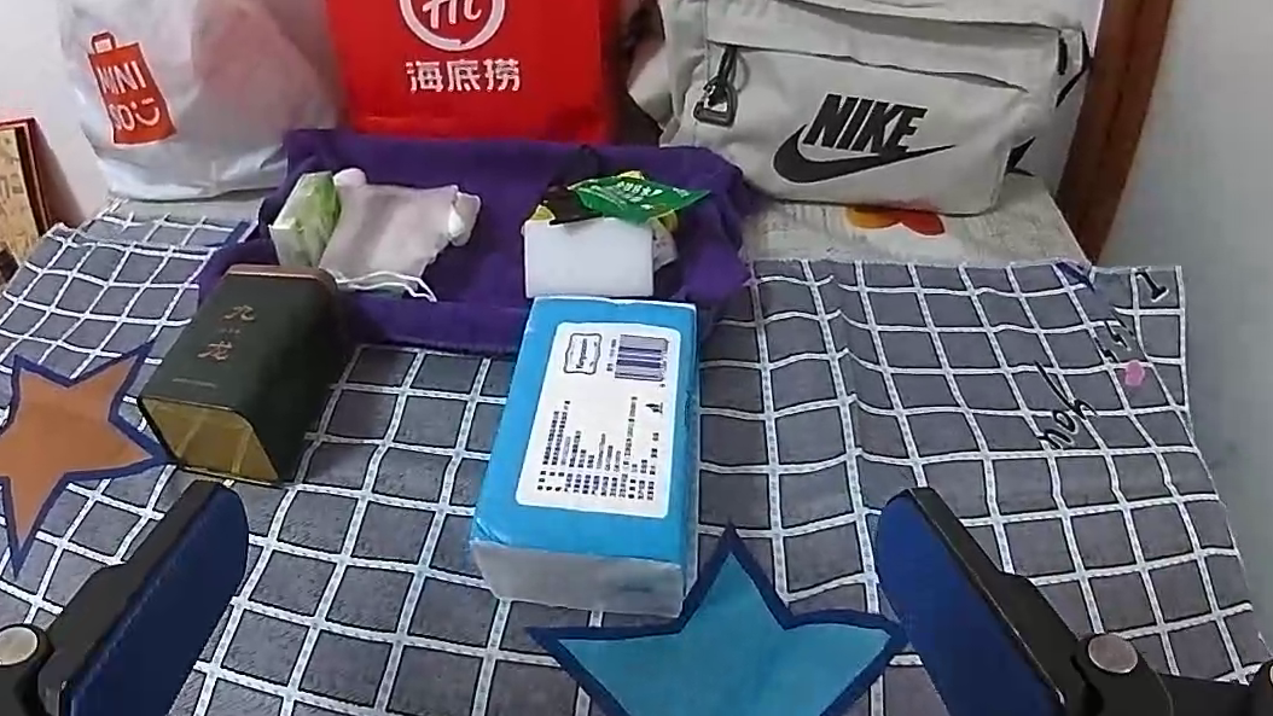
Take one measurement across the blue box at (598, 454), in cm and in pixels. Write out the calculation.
Actual size ≈ 9.2 cm
Opposite edges: (492, 449), (696, 460)
Size in the image = √((696 − 492)² + (460 − 449)²) = 204 px
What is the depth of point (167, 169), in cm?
59.7
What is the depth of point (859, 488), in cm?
34.3
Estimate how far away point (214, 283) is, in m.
0.48
